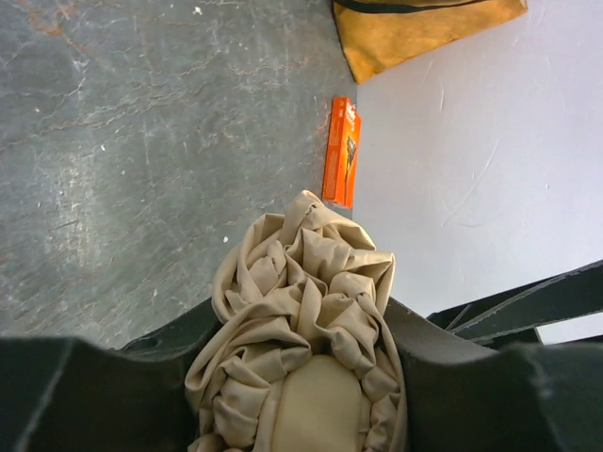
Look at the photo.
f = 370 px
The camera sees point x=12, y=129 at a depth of 187 millimeters.
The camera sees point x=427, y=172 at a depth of 764 millimeters.
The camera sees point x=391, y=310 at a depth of 89 millimeters.
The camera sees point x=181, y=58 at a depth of 291 millimeters.
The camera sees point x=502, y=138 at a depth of 704 millimeters.
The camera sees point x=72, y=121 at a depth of 215 millimeters.
